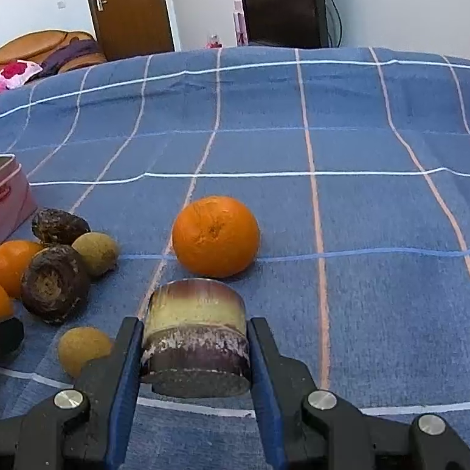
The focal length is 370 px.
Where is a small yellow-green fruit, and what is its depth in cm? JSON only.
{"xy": [83, 343], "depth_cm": 14.9}
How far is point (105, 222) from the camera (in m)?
0.258
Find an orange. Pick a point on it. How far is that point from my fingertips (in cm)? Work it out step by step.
Where the fingertips would meet: at (193, 334), depth ≈ 12.9 cm
Orange: at (215, 233), depth ≈ 18.1 cm
Ahead = object depth − fingertip depth = 18.1 − 12.9 = 5.2 cm
Right of the fingertips ≈ 1.1 cm
Down from the fingertips ≈ -3.5 cm
Straight-line distance = √(ahead² + right² + down²) = √(5.2² + 1.1² + (-3.5)²) = 6.4 cm
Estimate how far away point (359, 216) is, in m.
0.217
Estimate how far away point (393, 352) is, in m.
0.139
